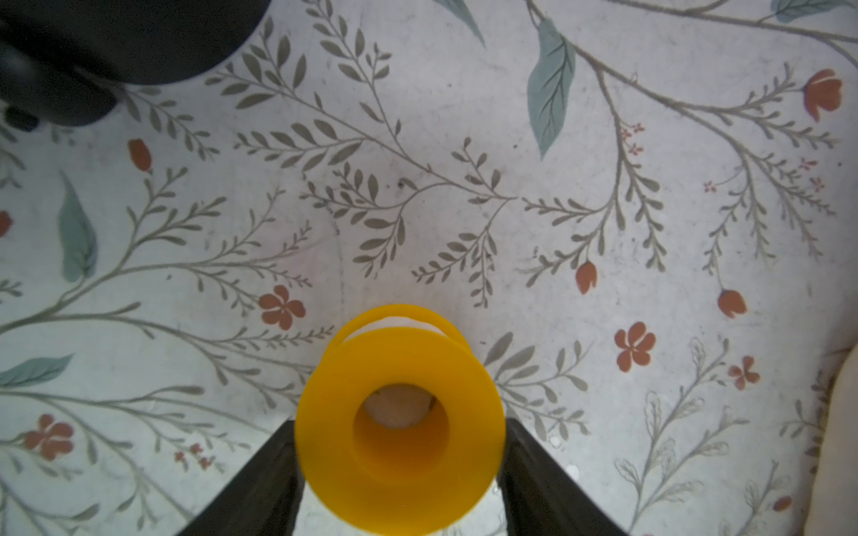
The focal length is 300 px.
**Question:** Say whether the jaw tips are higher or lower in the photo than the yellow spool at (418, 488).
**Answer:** higher

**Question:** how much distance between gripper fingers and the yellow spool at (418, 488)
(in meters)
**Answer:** around 0.017 m

